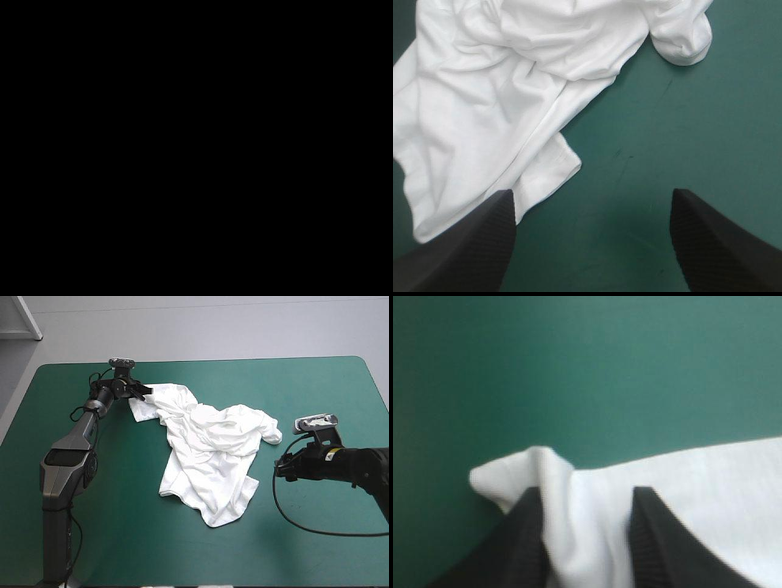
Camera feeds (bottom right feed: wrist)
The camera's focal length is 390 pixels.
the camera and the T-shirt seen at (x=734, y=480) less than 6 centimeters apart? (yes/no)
No
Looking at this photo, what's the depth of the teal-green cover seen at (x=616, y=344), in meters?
About 0.147 meters.
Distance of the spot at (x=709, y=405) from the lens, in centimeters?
Roughly 13.8 centimeters from the viewpoint.
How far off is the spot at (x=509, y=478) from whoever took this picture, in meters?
Maybe 0.133 meters.
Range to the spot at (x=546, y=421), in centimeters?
About 13.7 centimeters from the camera.
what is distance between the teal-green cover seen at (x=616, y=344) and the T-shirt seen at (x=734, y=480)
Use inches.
I'd say 2.5 inches.
